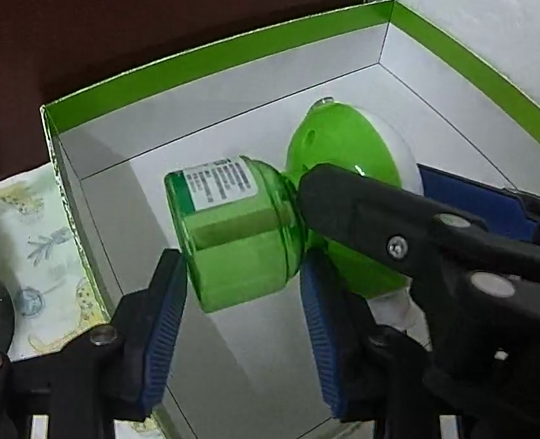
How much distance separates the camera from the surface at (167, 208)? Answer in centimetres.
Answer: 23.0 centimetres.
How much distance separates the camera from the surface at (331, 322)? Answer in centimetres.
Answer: 8.5 centimetres.
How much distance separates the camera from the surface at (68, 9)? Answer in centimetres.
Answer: 16.0 centimetres.
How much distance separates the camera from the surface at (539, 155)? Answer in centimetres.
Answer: 22.4 centimetres.
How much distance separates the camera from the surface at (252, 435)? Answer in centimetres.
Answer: 16.8 centimetres.
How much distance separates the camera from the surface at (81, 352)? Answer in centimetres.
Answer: 7.1 centimetres.
